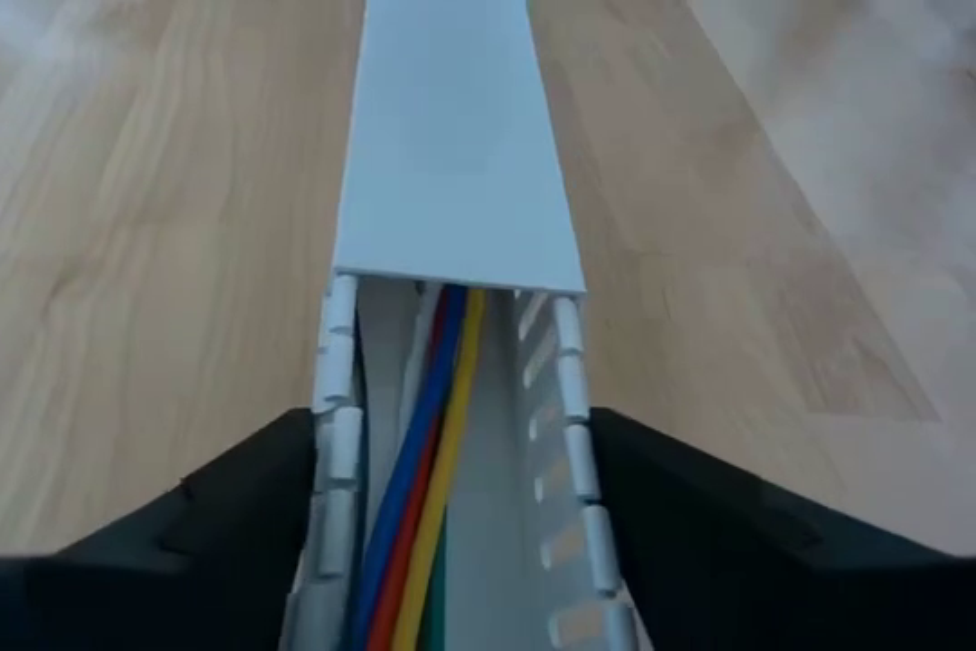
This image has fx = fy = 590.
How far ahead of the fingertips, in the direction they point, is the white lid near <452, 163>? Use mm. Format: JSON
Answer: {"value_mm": 35}
